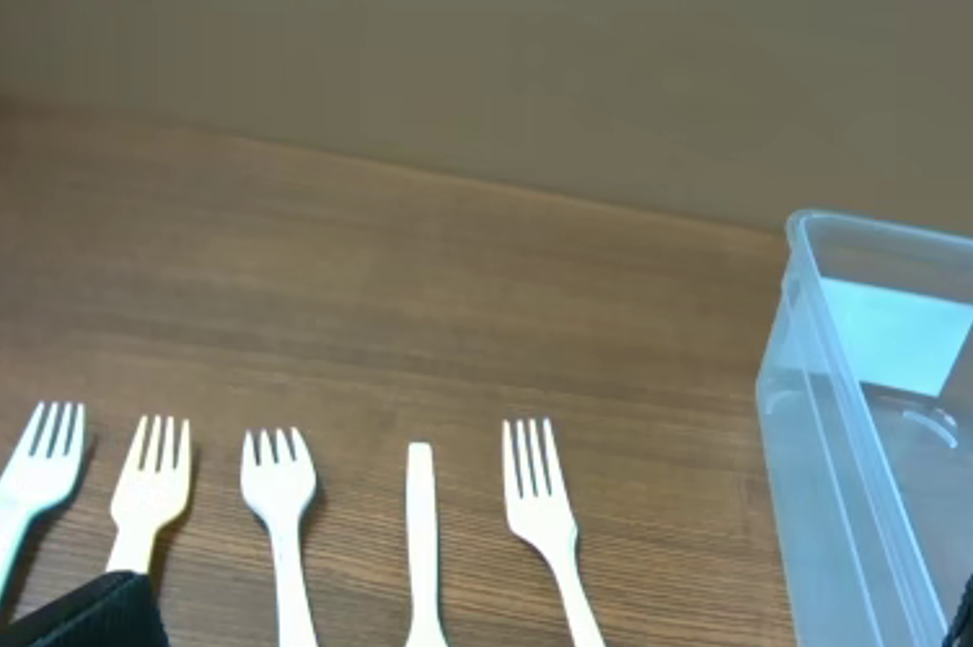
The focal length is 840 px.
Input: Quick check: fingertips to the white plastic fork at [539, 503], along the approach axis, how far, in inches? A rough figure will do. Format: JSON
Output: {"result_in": 8}
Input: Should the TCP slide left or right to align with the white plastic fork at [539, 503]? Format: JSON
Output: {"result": "left"}
